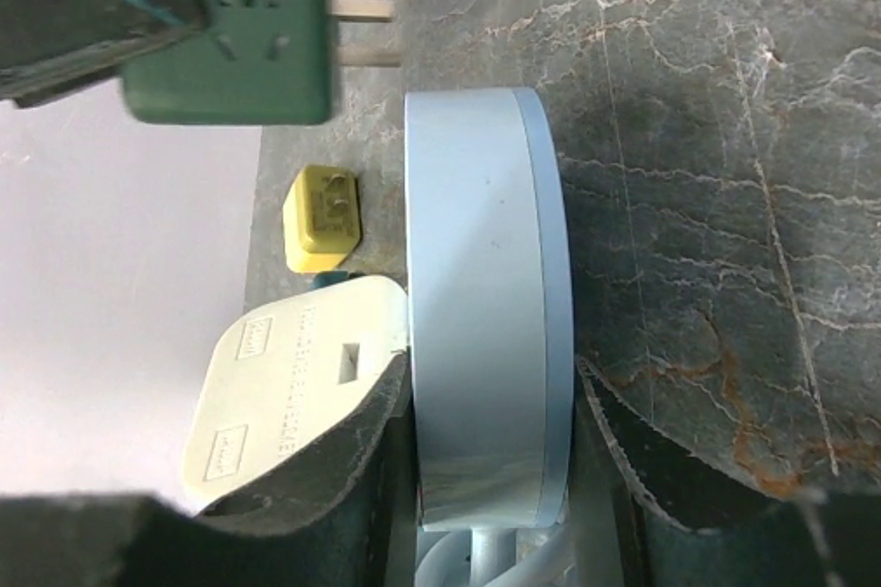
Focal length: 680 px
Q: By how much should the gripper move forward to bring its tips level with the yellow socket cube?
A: 14.5 cm.
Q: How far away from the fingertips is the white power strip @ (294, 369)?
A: 5.8 cm.
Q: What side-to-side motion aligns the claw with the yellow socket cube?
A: Left by 8.4 cm.
